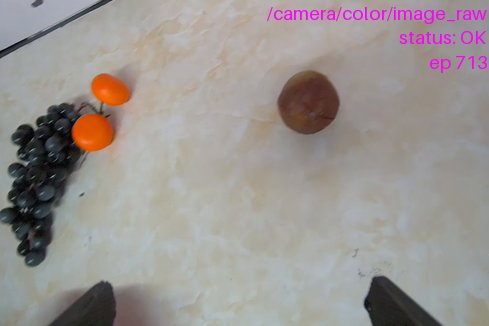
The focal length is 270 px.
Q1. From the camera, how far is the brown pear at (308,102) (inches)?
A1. 8.6

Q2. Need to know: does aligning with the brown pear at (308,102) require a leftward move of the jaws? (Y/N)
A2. N.

